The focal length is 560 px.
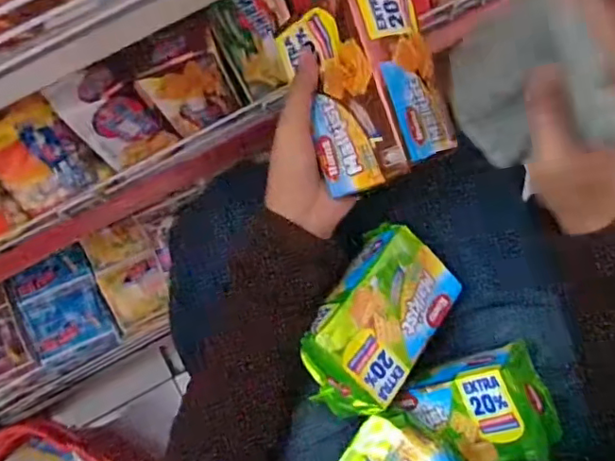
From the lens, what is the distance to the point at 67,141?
0.54 m

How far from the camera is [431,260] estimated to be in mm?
445

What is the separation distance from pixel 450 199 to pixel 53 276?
56.6 cm

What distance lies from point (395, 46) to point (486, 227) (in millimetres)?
188

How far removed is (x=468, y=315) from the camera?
0.48 metres

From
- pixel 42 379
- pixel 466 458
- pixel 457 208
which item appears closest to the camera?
pixel 466 458

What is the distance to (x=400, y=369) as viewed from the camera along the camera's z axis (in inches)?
16.37

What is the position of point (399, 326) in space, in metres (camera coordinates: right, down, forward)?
(0.070, 0.073, 0.420)

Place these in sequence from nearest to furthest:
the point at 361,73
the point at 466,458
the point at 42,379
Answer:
1. the point at 361,73
2. the point at 466,458
3. the point at 42,379

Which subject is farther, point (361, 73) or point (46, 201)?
point (46, 201)

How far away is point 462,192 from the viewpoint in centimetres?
47.9

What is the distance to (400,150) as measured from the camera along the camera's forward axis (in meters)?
0.34

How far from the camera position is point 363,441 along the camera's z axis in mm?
404

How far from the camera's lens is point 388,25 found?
0.35 metres

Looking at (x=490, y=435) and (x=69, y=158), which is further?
(x=69, y=158)

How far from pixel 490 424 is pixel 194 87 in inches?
15.37

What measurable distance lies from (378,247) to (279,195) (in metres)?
0.10

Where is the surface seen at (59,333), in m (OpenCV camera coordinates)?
(-0.336, 0.141, 0.776)

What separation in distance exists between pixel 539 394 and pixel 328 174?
23.1 centimetres

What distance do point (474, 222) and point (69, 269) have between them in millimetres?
569

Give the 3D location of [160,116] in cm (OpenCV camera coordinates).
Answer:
(-14.1, -10.9, 55.0)

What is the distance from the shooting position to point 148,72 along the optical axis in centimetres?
50.1

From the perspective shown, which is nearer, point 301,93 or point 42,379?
point 301,93
